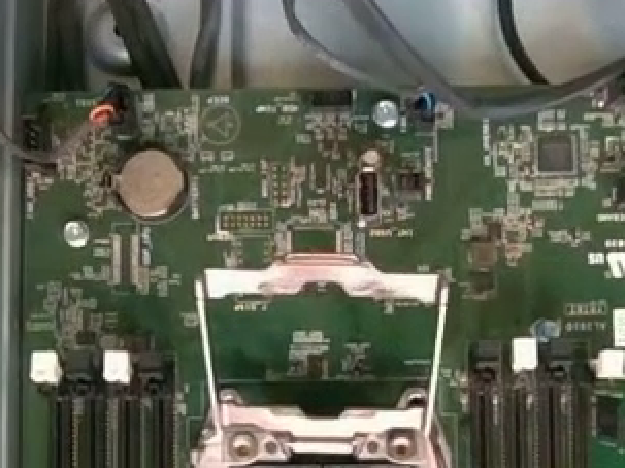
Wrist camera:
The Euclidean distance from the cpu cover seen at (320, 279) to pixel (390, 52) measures 7.1 centimetres.
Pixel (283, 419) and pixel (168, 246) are 6.3 centimetres apart.
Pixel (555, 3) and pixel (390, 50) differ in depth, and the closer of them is pixel (390, 50).
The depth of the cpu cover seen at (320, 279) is 24.4 centimetres.
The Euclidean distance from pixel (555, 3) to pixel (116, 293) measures 16.8 centimetres.
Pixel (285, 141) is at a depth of 25.3 centimetres.
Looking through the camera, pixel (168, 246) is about 25.0 centimetres away.
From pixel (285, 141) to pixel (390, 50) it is 5.4 centimetres.
